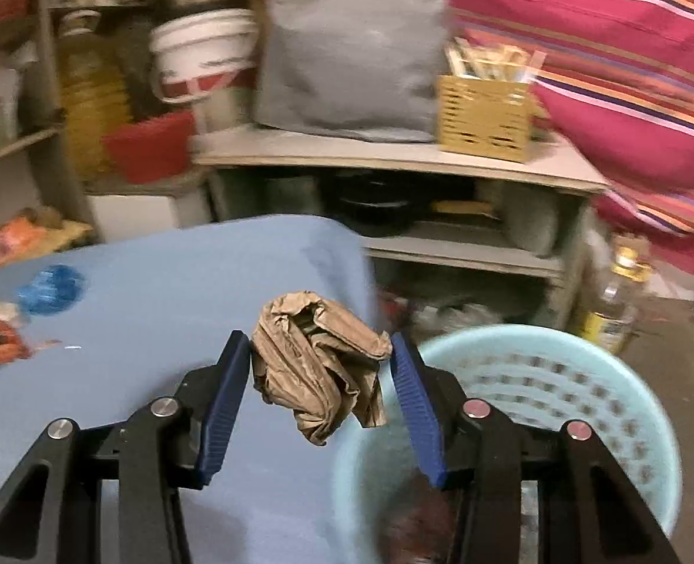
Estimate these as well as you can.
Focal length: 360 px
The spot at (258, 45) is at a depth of 80.1 centimeters.
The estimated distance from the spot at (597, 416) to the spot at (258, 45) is 103.8 centimeters.
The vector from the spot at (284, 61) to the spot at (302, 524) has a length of 80.6 centimeters.
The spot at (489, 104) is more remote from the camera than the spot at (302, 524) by 31.4 centimeters.
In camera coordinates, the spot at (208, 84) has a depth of 75.9 centimeters.
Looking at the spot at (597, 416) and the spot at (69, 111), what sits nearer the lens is the spot at (597, 416).
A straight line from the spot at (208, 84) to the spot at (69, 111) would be 38.7 centimeters long.
